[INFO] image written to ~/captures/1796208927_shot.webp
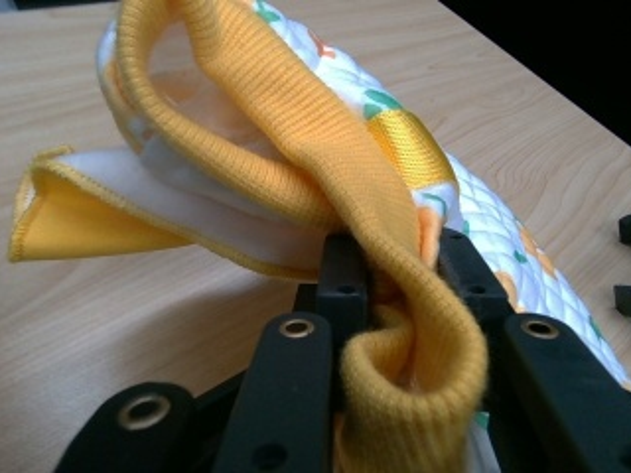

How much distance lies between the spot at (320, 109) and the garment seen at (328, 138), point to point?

Roughly 0.007 meters.

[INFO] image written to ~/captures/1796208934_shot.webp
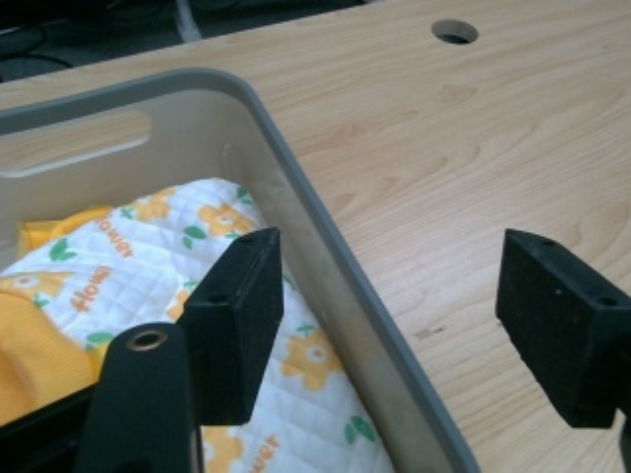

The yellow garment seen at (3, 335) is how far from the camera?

Roughly 0.192 meters.

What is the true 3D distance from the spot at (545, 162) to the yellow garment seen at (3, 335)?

Roughly 0.354 meters.

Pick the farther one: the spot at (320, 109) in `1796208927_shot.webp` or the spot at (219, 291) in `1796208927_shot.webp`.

The spot at (219, 291) in `1796208927_shot.webp`.

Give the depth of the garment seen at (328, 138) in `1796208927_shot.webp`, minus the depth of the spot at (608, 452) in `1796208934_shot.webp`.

-0.113 meters.

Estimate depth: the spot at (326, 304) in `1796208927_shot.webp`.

Roughly 0.078 meters.

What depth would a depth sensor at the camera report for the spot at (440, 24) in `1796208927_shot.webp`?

Roughly 0.462 meters.

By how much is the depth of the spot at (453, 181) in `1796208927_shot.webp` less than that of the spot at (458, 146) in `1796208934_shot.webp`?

0.221 meters.

